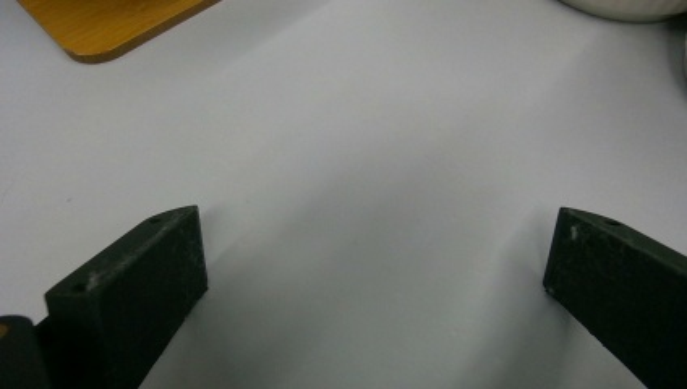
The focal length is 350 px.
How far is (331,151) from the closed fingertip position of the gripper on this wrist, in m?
0.026

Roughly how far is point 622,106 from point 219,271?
5.86 inches

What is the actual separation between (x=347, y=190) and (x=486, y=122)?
0.056m

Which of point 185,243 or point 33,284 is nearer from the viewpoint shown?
point 185,243

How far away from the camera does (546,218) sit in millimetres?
107

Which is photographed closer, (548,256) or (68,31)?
(548,256)

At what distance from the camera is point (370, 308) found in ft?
0.310

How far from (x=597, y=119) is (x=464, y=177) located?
56mm

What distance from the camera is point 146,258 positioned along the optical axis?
0.061m

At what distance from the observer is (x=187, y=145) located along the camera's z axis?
118 mm

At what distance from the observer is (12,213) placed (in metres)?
0.107

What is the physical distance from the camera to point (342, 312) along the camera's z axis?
0.309ft

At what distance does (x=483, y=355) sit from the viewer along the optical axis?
0.089 metres

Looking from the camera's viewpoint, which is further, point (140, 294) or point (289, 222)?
point (289, 222)

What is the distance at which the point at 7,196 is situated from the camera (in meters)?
0.109

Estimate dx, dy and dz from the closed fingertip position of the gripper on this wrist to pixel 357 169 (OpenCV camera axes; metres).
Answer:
(-0.005, -0.016, 0.001)

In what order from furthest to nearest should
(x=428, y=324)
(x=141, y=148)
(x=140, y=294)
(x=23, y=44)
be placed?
(x=23, y=44), (x=141, y=148), (x=428, y=324), (x=140, y=294)

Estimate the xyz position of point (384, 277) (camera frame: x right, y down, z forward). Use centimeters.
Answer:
(1.1, 2.3, 9.8)

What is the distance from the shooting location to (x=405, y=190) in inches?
4.36

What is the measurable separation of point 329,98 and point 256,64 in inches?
1.31

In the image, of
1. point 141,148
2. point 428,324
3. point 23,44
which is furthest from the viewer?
point 23,44

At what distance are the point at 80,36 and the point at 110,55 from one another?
0.047 ft

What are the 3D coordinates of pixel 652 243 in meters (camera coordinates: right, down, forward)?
(0.058, 0.009, 0.065)

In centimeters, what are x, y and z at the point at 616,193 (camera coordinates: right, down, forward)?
(8.6, 0.0, 11.0)

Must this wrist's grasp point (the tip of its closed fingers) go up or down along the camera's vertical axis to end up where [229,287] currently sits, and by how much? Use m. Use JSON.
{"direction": "down", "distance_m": 0.018}

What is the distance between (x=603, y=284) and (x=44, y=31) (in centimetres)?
20.9

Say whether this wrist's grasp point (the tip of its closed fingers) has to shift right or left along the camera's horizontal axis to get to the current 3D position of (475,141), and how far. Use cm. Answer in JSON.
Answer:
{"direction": "right", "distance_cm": 3.5}
